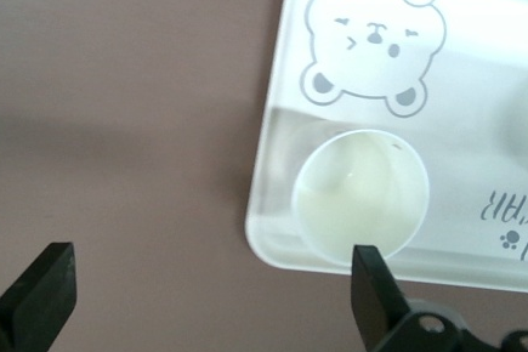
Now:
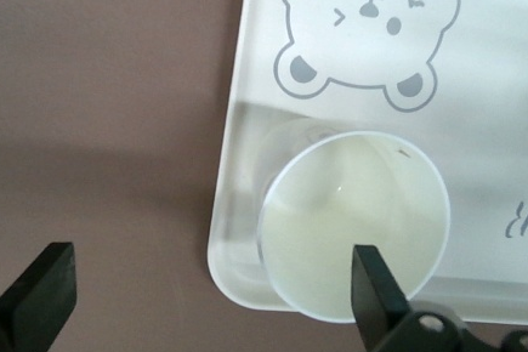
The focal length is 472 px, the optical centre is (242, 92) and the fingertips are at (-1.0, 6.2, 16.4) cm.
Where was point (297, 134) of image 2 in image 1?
[318, 132]
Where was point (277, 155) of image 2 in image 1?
[302, 149]
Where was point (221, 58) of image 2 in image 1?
[260, 73]
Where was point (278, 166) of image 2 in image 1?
[303, 157]
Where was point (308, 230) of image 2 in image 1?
[325, 207]
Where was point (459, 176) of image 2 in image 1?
[443, 169]
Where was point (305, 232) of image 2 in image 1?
[322, 209]
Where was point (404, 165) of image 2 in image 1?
[398, 156]
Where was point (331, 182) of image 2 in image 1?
[343, 170]
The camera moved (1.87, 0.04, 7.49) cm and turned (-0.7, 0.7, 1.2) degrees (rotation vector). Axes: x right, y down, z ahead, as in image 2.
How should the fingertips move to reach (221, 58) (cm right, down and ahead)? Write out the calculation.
In image 1: (260, 73)
Lens distortion: small
Without the rotation = (260, 73) rotated by (0.7, -0.7, -1.2) degrees = (254, 67)
Parallax in x = 254 - 221 = 33 px
Pixels from centre = 254 - 242 = 12 px
Depth = (focal length * move right - pixels from centre * move ahead) / parallax = (472 * 1.87 - 12 * 7.49) / 33 = (882.64 - 89.88) / 33 = 792.76 / 33 = 24.0 cm
Right of the camera = (x - centre x) * depth / focal length = (221 - 242) * 24.0 / 472 = -1.1 cm
Down from the camera = (y - centre y) * depth / focal length = (58 - 92) * 24.0 / 472 = -1.7 cm
Offset = (right, down, depth) - fingertips = (-1.1, -1.7, 24.0) - (-1.0, 6.2, 16.4) = (-0.1, -7.9, 7.6) cm
Between the fingers? no
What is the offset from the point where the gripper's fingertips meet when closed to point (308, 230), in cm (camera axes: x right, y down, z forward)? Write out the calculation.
In image 1: (325, 207)
Lens distortion: small
Without the rotation = (325, 207) rotated by (0.7, -0.7, -1.2) degrees = (321, 199)
Parallax in y = 199 - 230 = -31 px
Pixels from centre = 199 - 92 = 107 px
Depth = (focal length * move down - pixels from centre * move ahead) / parallax = (472 * 0.04 - 107 * 7.49) / (-31) = (18.88 - 801.43) / (-31) = -782.55 / (-31) = 25.2 cm
Right of the camera = (x - centre x) * depth / focal length = (308 - 242) * 25.2 / 472 = 3.5 cm
Down from the camera = (y - centre y) * depth / focal length = (230 - 92) * 25.2 / 472 = 7.4 cm
Offset = (right, down, depth) - fingertips = (3.5, 7.4, 25.2) - (-1.0, 6.2, 16.4) = (4.5, 1.2, 8.8) cm
Between the fingers? no
